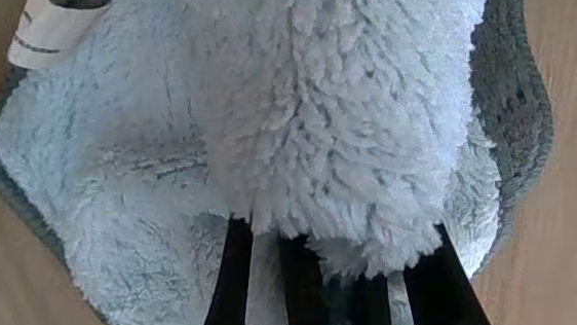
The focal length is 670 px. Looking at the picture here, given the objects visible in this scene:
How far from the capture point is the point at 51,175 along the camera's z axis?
142mm

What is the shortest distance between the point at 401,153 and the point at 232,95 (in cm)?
2.7

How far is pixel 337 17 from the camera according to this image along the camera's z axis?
9.7 centimetres

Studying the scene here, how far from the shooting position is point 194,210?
0.126m

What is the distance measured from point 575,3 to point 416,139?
151 mm

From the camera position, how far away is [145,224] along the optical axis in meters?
0.131

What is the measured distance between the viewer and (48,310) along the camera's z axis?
7.13 inches

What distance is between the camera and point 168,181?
0.128 m

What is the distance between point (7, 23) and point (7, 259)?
63 mm

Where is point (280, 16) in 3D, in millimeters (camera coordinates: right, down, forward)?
(-1, -21, 99)

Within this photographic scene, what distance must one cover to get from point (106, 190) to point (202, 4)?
4.8 cm

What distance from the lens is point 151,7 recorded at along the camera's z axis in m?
0.131

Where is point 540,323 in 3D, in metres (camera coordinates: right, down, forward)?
(0.091, 0.059, 0.245)

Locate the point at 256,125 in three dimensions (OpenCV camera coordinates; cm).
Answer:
(-0.5, -0.5, 10.0)

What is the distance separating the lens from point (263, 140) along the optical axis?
0.326 feet

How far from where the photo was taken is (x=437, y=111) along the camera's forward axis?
0.099m

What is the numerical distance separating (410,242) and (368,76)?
0.96 inches

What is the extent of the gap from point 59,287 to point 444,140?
0.406 ft
